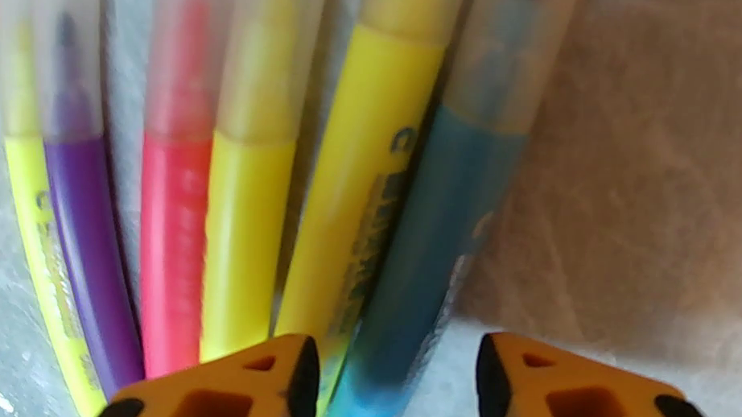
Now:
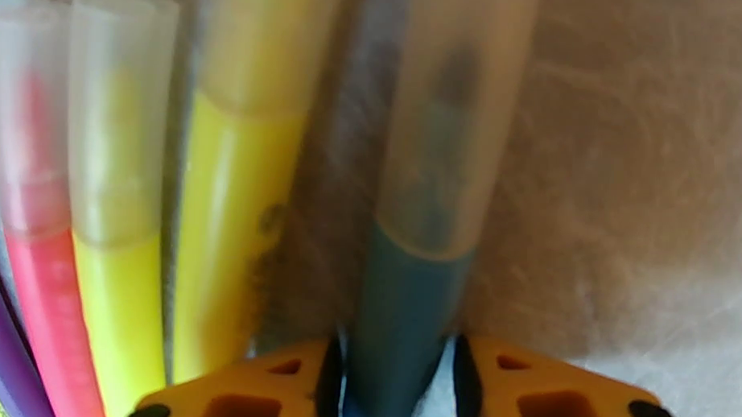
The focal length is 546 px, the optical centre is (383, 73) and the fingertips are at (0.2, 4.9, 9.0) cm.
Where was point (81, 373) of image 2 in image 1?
[184, 299]
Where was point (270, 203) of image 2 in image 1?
[404, 125]
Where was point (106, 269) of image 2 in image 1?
[243, 164]
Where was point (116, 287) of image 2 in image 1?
[248, 187]
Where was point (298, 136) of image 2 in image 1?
[436, 67]
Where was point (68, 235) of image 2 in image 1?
[207, 144]
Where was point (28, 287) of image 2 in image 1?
[155, 193]
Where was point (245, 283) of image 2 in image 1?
[369, 202]
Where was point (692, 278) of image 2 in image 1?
out of view
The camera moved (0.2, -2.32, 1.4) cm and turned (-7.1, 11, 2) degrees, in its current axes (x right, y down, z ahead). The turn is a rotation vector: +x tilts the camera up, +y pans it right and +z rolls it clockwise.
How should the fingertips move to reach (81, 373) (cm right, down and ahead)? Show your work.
In image 1: (184, 299)
Lens distortion: too large to triangulate
Depth ≈ 8.2 cm
Right of the camera ≈ -6.1 cm
Down from the camera ≈ 6.0 cm
From the fingertips = (right, down, depth) − fingertips = (-6.1, 6.0, 8.2) − (0.2, 4.9, 9.0) = (-6.3, 1.1, -0.8) cm
Is that point where the fingertips would close? no
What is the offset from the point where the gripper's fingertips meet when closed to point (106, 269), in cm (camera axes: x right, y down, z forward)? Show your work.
In image 1: (243, 164)
Lens distortion: too large to triangulate
Depth ≈ 7.1 cm
Right of the camera ≈ -4.3 cm
Down from the camera ≈ 3.0 cm
From the fingertips = (right, down, depth) − fingertips = (-4.3, 3.0, 7.1) − (0.2, 4.9, 9.0) = (-4.5, -1.9, -1.9) cm
Is that point where the fingertips would close? no
